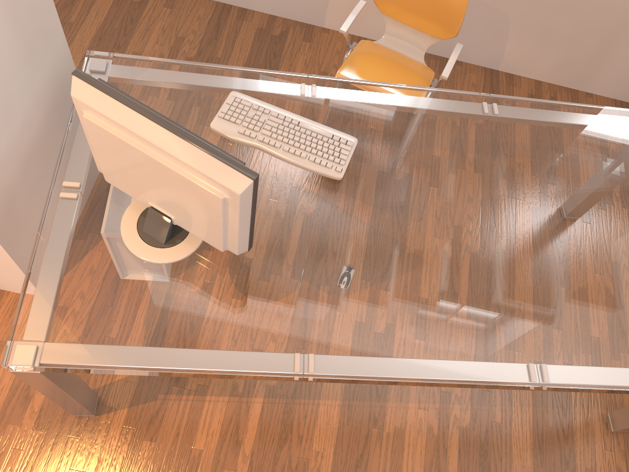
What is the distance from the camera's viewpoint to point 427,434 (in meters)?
2.18

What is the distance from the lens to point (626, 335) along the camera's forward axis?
1.66m

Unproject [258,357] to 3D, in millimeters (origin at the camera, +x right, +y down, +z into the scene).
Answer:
(-150, 327, 1471)

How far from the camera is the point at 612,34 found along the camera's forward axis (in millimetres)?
2866

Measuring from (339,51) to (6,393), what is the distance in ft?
7.67

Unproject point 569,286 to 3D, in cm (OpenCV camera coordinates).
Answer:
(80, 16, 171)

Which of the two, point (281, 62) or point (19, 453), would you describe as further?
point (281, 62)

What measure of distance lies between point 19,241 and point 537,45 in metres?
2.74

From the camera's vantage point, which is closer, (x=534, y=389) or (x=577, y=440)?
(x=534, y=389)

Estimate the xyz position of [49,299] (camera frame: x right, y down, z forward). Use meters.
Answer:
(-0.71, 0.17, 1.46)

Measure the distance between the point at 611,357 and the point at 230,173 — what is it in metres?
1.24

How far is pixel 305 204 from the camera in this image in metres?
1.71

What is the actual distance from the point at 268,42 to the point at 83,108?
190 centimetres

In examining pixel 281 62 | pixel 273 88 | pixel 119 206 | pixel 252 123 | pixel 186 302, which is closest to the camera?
pixel 186 302

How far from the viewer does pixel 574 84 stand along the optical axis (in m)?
3.19

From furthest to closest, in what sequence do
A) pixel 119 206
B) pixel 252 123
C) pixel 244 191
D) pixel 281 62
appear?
pixel 281 62
pixel 252 123
pixel 119 206
pixel 244 191

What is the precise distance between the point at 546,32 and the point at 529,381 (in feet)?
7.02

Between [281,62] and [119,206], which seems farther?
[281,62]

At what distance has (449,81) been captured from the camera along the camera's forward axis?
3105 mm

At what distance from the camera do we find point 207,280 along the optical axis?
155 centimetres

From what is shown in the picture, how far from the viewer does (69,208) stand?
159 centimetres

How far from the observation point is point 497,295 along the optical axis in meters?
1.66

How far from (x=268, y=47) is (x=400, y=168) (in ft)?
5.10
